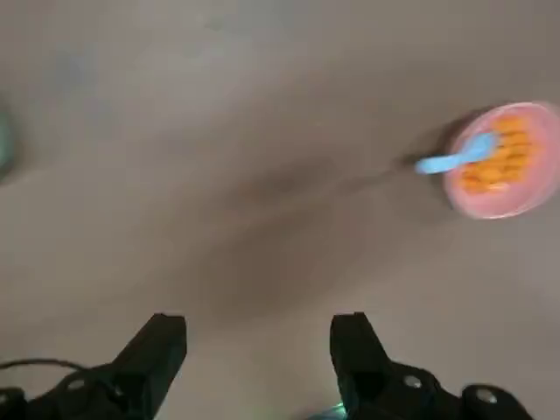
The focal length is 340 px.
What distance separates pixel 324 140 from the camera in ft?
1.326

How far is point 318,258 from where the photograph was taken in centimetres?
46.7

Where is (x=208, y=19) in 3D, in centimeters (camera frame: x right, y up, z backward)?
(-7.5, 19.6, -34.0)

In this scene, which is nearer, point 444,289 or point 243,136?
point 243,136

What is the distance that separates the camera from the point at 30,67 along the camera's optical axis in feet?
1.102

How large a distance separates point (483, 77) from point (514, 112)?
0.055 metres

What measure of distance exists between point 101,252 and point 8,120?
17.3cm

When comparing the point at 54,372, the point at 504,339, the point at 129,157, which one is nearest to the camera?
the point at 129,157

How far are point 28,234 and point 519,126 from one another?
23.68 inches

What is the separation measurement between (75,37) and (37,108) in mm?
85

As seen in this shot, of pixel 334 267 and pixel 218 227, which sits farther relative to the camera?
pixel 334 267

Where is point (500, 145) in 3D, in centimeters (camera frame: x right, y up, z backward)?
(26.8, 8.3, -41.2)

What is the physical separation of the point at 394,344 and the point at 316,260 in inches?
8.62

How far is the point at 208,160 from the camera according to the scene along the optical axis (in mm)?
395

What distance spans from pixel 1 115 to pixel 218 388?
1.527 feet

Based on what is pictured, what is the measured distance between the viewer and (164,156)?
38.7 cm

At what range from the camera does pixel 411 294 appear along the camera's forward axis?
0.514 meters

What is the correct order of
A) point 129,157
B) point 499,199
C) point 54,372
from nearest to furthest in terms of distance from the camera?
point 129,157 < point 499,199 < point 54,372

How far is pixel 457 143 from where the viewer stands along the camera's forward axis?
1.301ft

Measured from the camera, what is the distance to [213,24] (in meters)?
0.342

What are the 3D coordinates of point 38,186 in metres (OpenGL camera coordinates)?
(-0.278, 0.030, -0.381)

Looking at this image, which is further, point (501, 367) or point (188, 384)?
point (501, 367)

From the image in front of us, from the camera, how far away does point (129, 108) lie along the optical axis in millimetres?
362
